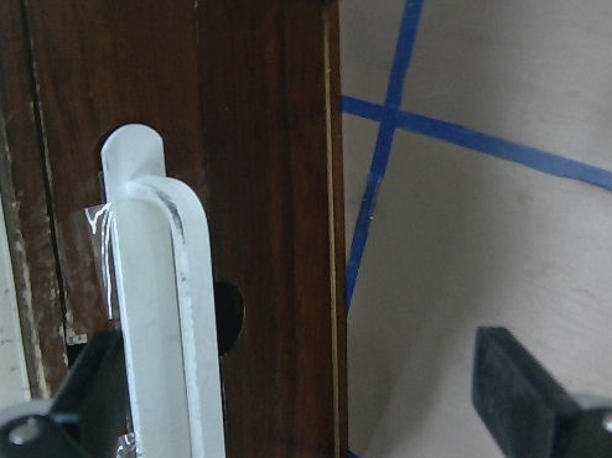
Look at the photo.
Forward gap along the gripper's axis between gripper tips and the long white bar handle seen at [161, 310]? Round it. The axial distance from the jaws to the long white bar handle seen at [161, 310] is 8 cm.
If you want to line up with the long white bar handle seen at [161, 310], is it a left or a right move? From the hand's current position, the long white bar handle seen at [161, 310] is to the left.
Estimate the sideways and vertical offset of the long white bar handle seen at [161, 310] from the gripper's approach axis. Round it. To line the gripper up with the long white bar handle seen at [161, 310] in its own frame, it should move 5 cm left and 3 cm down.
